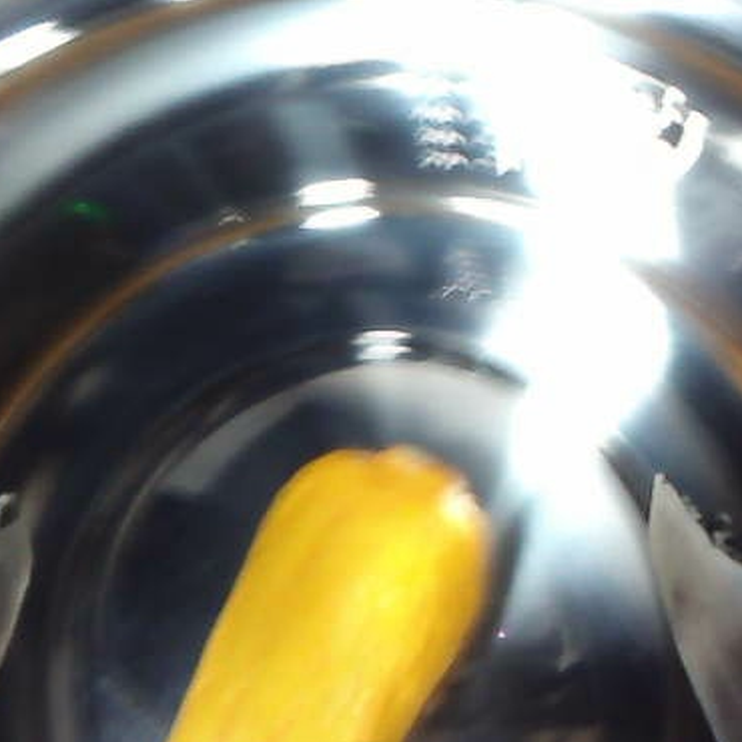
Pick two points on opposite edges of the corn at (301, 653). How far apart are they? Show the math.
Actual size ~ 4.0 cm
Edges: (220, 616), (422, 709)
Size in pixels = sqrt((422 - 220)**2 + (709 - 616)**2) = 222 px
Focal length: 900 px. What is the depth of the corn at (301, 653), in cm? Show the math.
Depth = focal length * actual size / size in pixels = 900 * 4.0 / 222 = 16.2 cm
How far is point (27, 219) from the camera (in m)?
0.173
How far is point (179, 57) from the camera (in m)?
0.162
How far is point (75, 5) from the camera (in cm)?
15.2
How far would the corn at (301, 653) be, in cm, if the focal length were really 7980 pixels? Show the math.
Depth = focal length * actual size / size in pixels = 7980 * 4.0 / 222 = 143.8 cm
